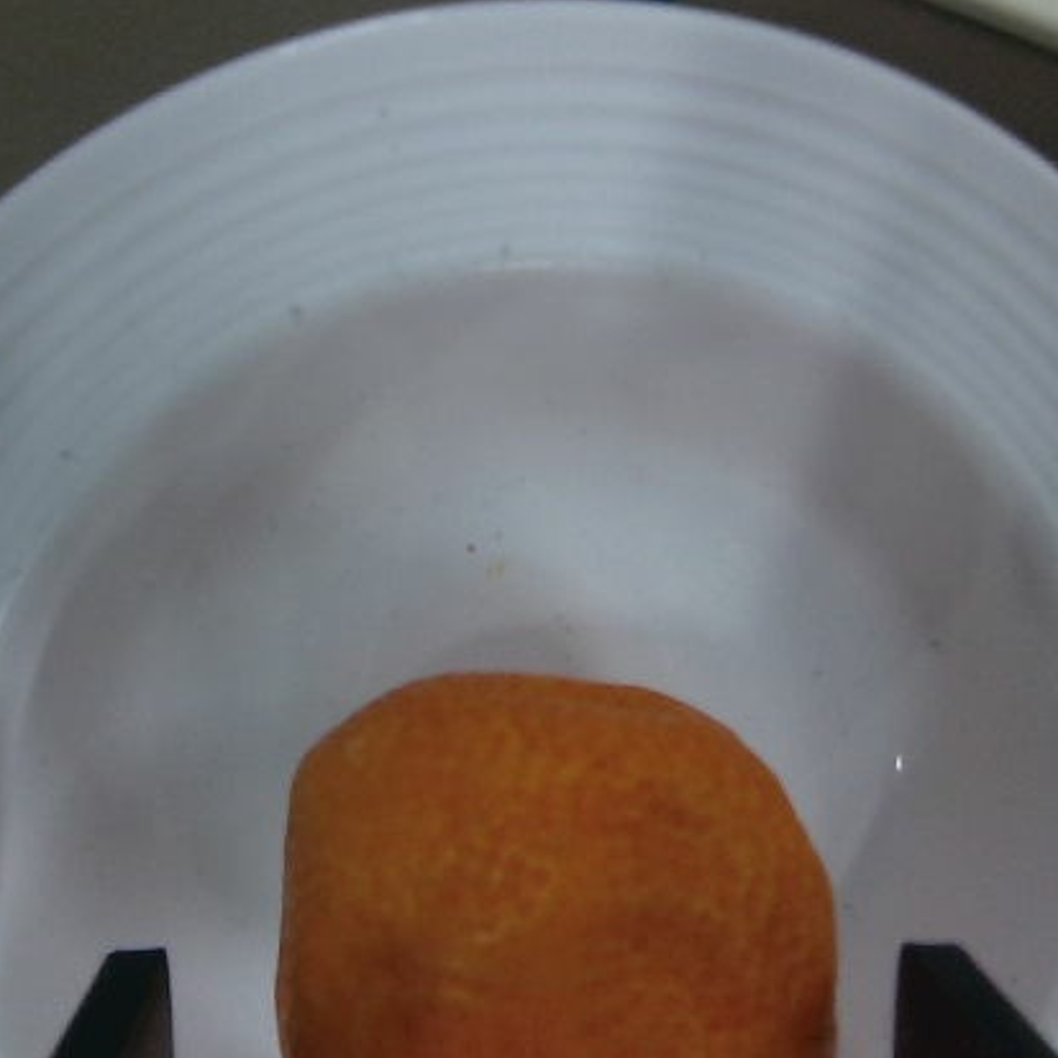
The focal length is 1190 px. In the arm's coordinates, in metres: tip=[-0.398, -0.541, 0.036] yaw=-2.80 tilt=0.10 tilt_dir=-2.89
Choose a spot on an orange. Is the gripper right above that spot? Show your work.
Orange: pixel (562, 946)
Where the gripper would land: (521, 978)
Offset right in the picture ≈ -0.001 m
Offset up in the picture ≈ 0.019 m
Picture right, in the arm's axes = (cos(yaw), sin(yaw)) = (cos(-2.80), sin(-2.80)) = (-0.942, -0.335)
Picture up, in the arm's axes = (-sin(yaw), cos(yaw)) = (0.335, -0.942)
Move = offset right × picture right + offset up × picture up = -0.001 × (-0.942, -0.335) + 0.019 × (0.335, -0.942) = (0.007, -0.018) m
Target = tip + move = (-0.398, -0.541) + (0.007, -0.018) = (-0.391, -0.559) m
Distance to move = √(0.007² + (-0.018)²) = 0.019 m
Lined up (within 0.02 m)? 0.019 < 0.02, so yes
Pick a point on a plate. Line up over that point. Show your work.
Plate: pixel (623, 341)
Where the gripper would land: (521, 978)
Offset right in the picture ≈ 0.017 m
Offset up in the picture ≈ 0.085 m
Picture right, in the arm's axes = (cos(yaw), sin(yaw)) = (cos(-2.80), sin(-2.80)) = (-0.942, -0.335)
Picture up, in the arm's axes = (-sin(yaw), cos(yaw)) = (0.335, -0.942)
Move = offset right × picture right + offset up × picture up = 0.017 × (-0.942, -0.335) + 0.085 × (0.335, -0.942) = (0.012, -0.086) m
Target = tip + move = (-0.398, -0.541) + (0.012, -0.086) = (-0.386, -0.627) m
Distance to move = √(0.012² + (-0.086)²) = 0.087 m
Lined up already (within 0.02 m)? 0.087 ≥ 0.02, so no
